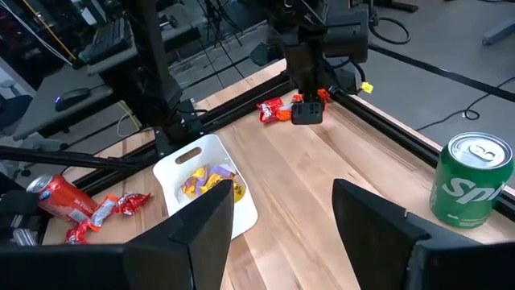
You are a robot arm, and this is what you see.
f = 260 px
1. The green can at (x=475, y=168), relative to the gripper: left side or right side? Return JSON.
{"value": "right"}
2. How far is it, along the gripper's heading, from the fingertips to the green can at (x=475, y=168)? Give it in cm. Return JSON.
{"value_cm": 14.9}
